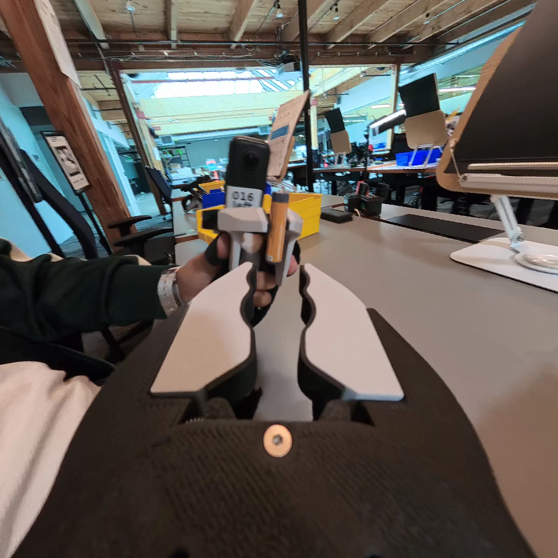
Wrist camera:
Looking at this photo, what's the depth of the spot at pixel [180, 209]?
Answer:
I'd estimate 137.5 cm.
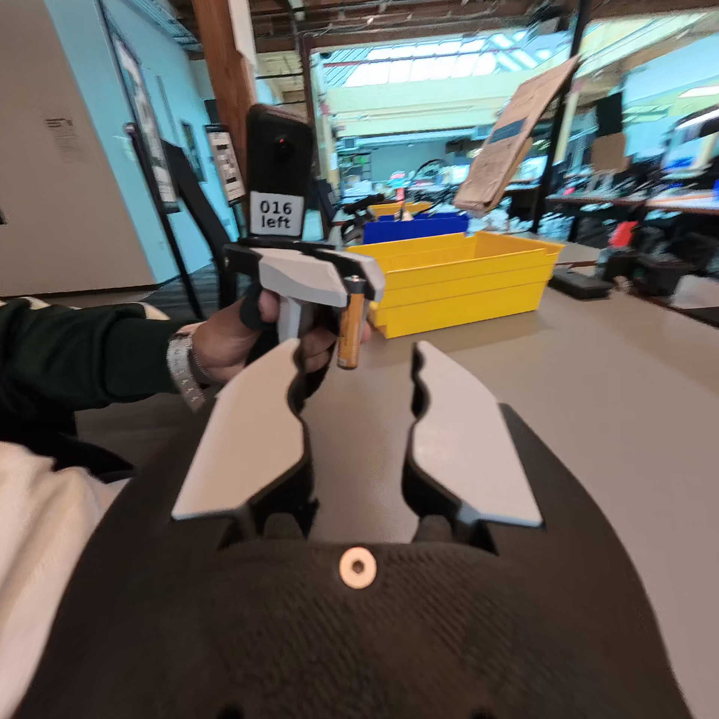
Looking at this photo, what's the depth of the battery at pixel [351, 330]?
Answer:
I'd estimate 13.7 cm.
